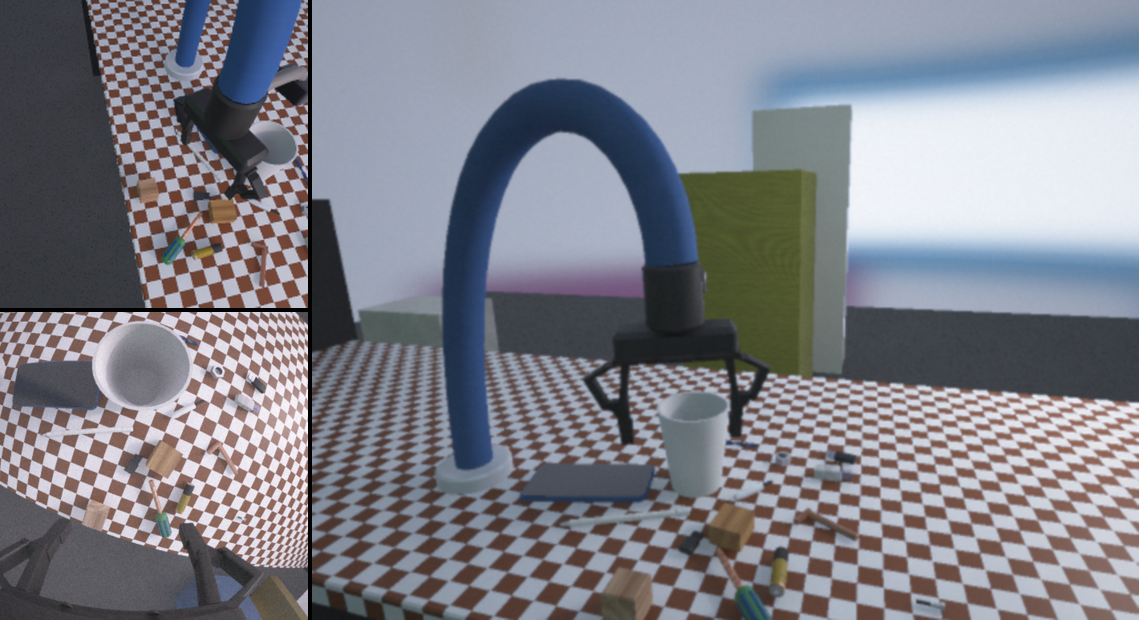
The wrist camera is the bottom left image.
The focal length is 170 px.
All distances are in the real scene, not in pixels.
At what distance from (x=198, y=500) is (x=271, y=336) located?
1.178 feet

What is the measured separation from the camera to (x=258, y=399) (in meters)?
0.251

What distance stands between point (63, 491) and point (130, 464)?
12.2 cm

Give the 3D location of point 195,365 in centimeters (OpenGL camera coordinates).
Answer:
(6.6, 15.1, -23.0)

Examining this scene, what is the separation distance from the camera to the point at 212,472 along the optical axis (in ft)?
0.892

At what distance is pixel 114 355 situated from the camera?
0.156 meters

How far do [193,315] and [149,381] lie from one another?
151 mm

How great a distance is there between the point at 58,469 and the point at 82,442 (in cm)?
6.1

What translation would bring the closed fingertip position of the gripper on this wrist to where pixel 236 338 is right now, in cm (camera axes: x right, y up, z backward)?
(17.4, 26.9, -9.1)

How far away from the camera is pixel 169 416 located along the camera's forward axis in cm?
24.5

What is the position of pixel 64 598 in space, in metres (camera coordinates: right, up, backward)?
(-0.938, -1.473, -1.331)

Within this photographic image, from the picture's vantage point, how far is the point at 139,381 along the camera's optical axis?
22.5cm

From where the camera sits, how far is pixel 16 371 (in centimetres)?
19.7

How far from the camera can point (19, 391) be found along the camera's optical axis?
0.658 ft

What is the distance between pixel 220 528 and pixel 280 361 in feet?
1.149

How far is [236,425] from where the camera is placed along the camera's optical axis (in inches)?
10.14

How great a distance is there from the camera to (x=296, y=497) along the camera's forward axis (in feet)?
1.022

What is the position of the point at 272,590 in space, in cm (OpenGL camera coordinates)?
(147.2, -147.5, -137.4)

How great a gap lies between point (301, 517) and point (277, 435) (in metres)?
0.254
